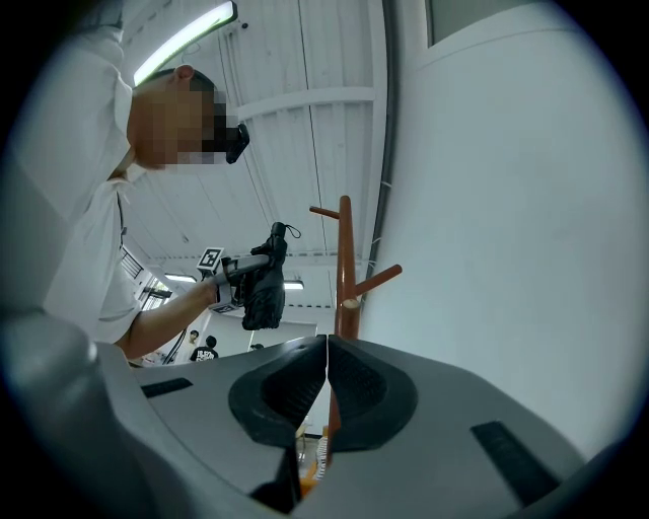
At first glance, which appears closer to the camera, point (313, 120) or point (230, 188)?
point (313, 120)

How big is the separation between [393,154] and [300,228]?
4.517 feet

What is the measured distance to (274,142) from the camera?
122.1cm

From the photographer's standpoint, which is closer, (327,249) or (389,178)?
(389,178)

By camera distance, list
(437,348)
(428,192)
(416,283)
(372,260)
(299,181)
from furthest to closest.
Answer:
(372,260), (299,181), (416,283), (428,192), (437,348)

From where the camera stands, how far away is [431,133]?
552 mm

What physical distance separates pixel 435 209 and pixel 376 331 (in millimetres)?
1739

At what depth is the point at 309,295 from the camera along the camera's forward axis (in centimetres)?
335.7

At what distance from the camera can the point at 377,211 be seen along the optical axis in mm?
1654

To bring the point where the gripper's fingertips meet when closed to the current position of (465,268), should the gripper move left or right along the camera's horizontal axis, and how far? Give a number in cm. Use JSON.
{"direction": "right", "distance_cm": 52.2}

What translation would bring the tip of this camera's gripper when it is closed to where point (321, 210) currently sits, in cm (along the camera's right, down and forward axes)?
(-0.7, -18.5, 29.2)

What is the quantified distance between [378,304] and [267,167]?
6.764 ft

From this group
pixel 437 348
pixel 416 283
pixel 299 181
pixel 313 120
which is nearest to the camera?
pixel 437 348

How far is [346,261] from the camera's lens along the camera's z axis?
0.864ft

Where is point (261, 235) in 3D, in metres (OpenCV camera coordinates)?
(-0.961, -0.349, 2.121)

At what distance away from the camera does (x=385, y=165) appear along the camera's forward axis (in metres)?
1.274

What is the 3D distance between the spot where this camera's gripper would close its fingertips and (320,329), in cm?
373.3

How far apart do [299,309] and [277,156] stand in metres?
3.448

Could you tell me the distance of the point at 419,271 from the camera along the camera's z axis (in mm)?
850

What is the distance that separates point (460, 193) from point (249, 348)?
180.40 inches

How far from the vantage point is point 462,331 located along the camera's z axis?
1.418 feet

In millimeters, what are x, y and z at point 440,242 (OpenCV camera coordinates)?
(536, -80, 627)

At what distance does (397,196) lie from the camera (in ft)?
3.900

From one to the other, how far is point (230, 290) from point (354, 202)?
5.308ft

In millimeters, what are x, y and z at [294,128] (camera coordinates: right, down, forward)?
(-295, -1195, 1128)

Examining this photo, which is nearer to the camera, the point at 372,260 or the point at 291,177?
the point at 291,177

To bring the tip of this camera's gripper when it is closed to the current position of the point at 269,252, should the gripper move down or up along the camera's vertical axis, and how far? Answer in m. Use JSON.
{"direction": "up", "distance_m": 0.069}
